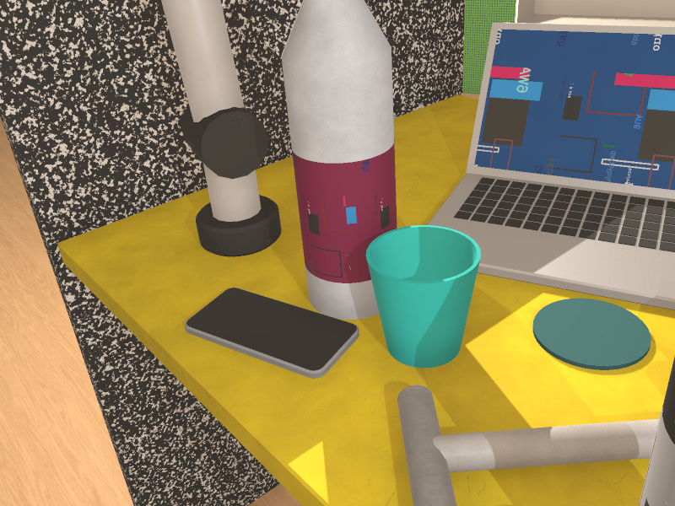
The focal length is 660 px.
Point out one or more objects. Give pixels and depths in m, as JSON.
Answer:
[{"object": "cup", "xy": [423, 307], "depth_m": 0.502}, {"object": "coaster", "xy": [591, 334], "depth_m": 0.560}, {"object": "phone", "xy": [274, 331], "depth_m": 0.589}, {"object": "laptop", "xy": [575, 161], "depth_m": 0.785}]

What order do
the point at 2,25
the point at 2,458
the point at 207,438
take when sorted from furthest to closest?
the point at 2,458
the point at 207,438
the point at 2,25

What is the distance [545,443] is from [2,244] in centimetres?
206.8

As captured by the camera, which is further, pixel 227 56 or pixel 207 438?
pixel 207 438

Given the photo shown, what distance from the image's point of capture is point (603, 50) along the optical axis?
2.535 feet

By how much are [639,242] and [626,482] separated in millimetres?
303

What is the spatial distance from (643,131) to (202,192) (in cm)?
54.3

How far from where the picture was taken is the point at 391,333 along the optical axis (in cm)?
53.9

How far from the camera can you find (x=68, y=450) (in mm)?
1322

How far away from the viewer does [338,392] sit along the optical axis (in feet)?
1.730

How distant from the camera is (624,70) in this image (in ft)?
2.503

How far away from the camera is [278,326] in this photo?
0.595 meters

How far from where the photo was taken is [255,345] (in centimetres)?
57.4

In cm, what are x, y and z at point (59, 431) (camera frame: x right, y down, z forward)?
(-57.4, 36.9, 137.1)

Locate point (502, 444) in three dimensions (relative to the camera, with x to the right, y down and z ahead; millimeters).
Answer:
(109, 126, 439)

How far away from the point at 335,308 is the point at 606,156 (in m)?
0.389

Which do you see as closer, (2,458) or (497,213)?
(497,213)

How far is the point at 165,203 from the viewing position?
0.854m
